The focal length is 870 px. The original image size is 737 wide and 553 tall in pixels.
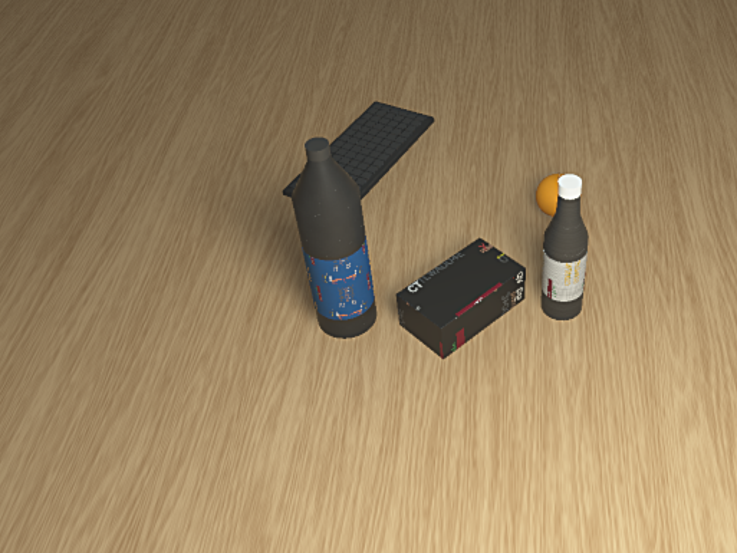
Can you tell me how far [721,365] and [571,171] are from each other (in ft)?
1.526

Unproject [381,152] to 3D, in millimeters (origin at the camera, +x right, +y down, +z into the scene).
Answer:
(23, -220, 1552)

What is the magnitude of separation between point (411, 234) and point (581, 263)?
327mm

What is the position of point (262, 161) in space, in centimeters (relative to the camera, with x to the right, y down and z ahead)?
(-19.1, -20.8, 159.3)

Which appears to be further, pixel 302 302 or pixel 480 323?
pixel 302 302

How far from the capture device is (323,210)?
1.101 meters

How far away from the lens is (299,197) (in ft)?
3.650

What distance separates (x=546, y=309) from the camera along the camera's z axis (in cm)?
124.6

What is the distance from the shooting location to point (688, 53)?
1714 mm

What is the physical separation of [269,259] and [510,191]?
41.8 centimetres

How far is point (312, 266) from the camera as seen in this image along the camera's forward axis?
1.180m

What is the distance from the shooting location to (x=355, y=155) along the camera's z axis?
1553 millimetres

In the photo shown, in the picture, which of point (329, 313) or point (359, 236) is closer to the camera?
point (359, 236)

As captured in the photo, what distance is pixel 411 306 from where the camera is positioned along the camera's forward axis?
3.962ft

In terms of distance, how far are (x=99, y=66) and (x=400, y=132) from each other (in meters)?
0.719

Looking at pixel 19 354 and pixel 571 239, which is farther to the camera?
pixel 19 354

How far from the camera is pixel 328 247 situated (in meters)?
1.141
